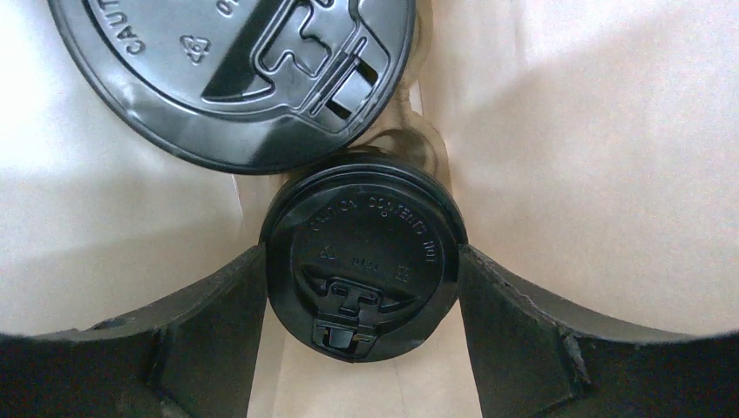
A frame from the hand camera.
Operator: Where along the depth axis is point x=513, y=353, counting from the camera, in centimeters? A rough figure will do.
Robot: 9
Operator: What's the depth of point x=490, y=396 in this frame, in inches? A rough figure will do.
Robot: 4
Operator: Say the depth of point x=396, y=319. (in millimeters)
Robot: 146
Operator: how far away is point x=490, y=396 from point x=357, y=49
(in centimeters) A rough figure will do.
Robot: 11
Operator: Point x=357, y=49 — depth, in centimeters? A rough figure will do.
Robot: 12
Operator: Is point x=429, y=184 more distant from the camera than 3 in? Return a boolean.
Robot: true
